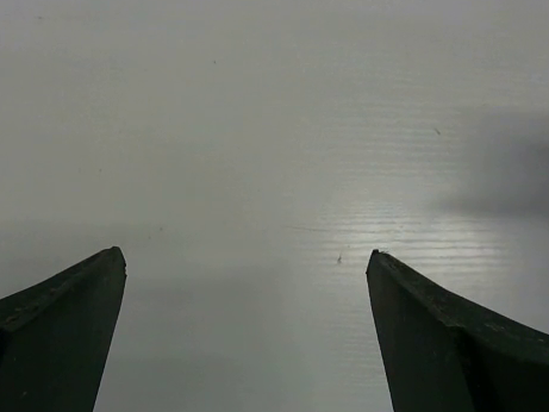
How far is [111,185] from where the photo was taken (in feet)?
0.849

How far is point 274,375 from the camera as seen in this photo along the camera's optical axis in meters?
0.252

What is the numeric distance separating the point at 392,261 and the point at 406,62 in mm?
179

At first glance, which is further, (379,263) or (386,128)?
(386,128)

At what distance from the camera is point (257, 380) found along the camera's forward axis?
251 millimetres

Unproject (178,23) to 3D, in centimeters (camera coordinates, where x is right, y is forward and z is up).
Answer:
(-5.7, 27.1, 10.7)

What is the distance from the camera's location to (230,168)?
263 mm

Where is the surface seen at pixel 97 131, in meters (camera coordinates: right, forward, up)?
(-0.101, 0.262, 0.042)

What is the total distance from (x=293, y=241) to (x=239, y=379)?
8.0cm

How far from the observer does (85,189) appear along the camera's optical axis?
0.846 ft

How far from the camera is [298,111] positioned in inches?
10.57

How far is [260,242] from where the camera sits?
0.259 metres

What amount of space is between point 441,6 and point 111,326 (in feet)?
0.846

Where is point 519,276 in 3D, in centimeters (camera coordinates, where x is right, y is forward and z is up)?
(13.8, 26.4, -4.0)

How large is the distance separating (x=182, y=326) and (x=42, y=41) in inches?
7.21

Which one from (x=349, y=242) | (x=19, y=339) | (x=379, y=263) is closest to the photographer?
(x=19, y=339)

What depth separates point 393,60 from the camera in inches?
10.80

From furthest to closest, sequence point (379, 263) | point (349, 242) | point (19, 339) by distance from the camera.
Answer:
point (349, 242) > point (379, 263) > point (19, 339)

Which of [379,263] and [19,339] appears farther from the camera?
[379,263]

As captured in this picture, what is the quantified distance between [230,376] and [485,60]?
0.768 ft

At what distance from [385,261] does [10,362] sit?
0.313 feet

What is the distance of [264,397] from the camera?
9.86 inches

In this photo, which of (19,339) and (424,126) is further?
(424,126)
